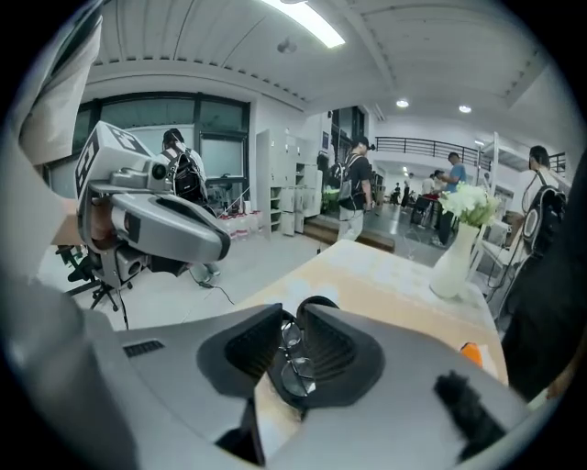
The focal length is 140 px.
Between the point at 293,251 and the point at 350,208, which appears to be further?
the point at 293,251

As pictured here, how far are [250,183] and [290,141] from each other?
104.0 centimetres

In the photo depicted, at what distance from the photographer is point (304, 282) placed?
0.341 metres

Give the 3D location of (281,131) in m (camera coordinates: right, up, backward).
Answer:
(-0.248, 1.708, -1.942)

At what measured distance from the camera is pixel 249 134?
2.140 meters

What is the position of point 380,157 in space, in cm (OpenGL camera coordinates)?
(297.3, 278.6, -407.1)

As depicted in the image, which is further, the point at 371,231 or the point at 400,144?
the point at 400,144

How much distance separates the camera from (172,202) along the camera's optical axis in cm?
11.7

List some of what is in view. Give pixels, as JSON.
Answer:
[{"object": "glasses", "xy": [294, 363]}]

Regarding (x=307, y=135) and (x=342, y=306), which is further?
(x=307, y=135)

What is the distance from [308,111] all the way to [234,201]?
8.460ft

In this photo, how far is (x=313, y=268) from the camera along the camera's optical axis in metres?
0.397

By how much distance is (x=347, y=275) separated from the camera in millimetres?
366

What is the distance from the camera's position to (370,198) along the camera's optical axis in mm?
1440

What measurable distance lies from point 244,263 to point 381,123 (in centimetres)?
595.1

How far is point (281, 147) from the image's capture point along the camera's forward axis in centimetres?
204.3

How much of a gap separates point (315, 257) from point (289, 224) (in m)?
2.112

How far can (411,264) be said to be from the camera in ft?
1.318
